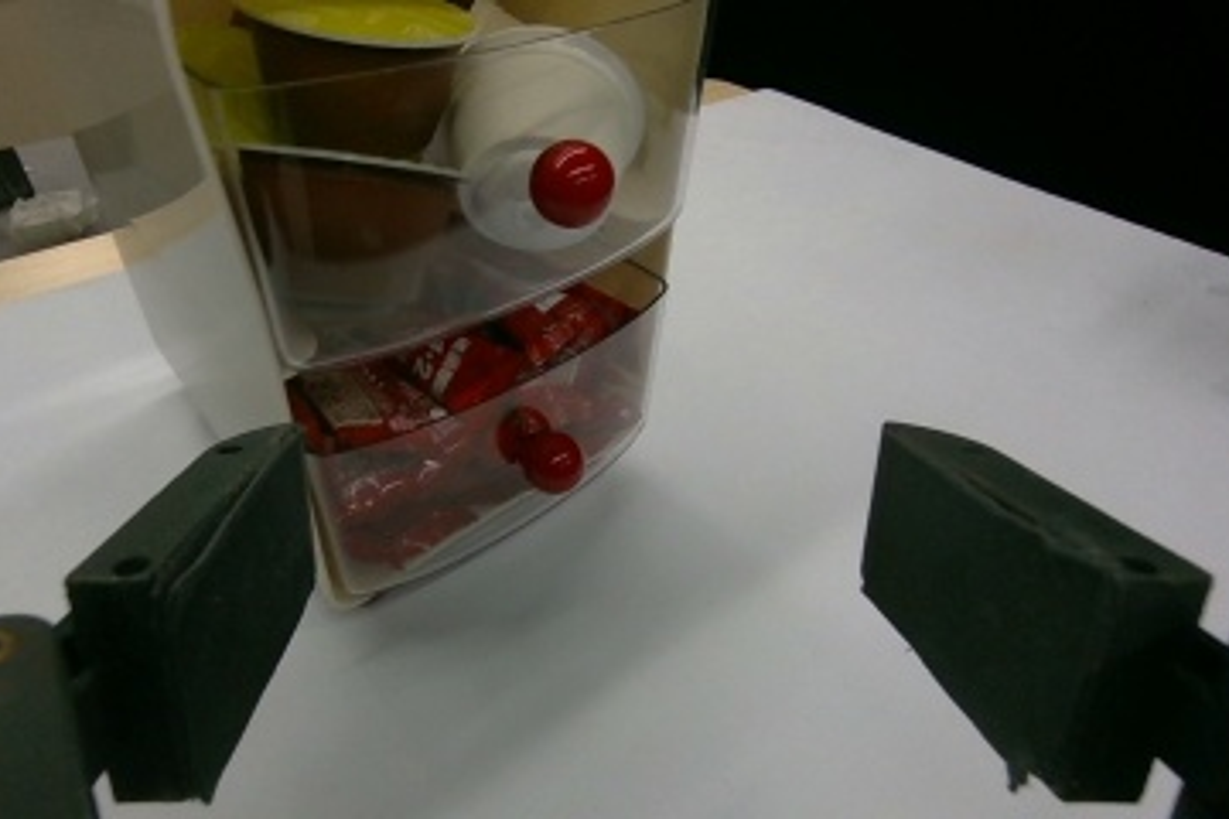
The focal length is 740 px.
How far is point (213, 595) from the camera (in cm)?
7.1
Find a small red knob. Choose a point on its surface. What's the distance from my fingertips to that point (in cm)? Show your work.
Where the fingertips would meet: pixel (596, 452), depth ~ 11.2 cm
Small red knob: pixel (571, 175), depth ~ 14.4 cm
Ahead = object depth - fingertip depth = 14.4 - 11.2 = 3.2 cm
Right of the fingertips ~ -0.2 cm
Down from the fingertips ~ -5.2 cm
Straight-line distance = sqrt(ahead**2 + right**2 + down**2) = sqrt(3.2**2 + (-0.2)**2 + (-5.2)**2) = 6.1 cm
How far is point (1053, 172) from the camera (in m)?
0.75
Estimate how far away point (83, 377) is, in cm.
32.0
